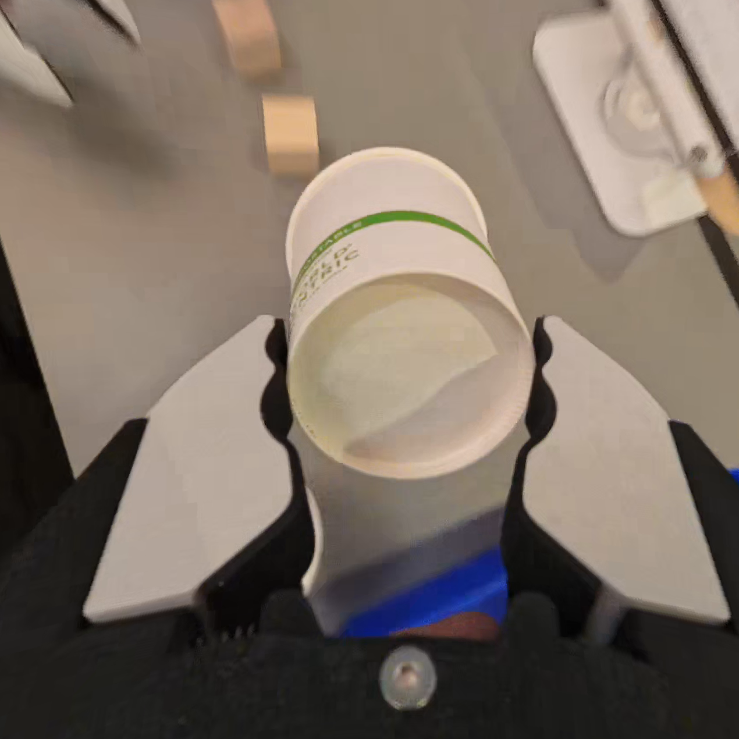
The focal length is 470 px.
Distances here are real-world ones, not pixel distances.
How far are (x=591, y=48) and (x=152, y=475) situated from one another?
558 millimetres

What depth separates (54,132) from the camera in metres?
0.388

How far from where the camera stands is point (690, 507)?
68 millimetres

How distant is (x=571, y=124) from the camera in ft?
1.396

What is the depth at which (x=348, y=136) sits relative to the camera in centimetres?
40.9

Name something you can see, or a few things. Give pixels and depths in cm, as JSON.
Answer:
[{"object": "white paper cup", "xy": [400, 253], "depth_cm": 10.8}]

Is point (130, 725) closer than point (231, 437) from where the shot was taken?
Yes

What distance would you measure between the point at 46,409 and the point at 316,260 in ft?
1.644

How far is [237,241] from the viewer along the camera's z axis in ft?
1.273

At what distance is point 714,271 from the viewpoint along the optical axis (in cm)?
42.1

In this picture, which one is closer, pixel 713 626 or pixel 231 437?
pixel 713 626

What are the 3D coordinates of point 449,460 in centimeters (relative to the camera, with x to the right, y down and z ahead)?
(2.2, 2.4, 12.5)

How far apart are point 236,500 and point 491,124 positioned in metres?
0.449

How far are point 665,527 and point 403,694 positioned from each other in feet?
0.143

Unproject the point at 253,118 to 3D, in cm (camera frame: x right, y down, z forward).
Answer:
(-9.6, -21.5, 40.3)

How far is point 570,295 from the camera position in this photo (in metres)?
0.406

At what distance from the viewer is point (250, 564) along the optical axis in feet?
0.223
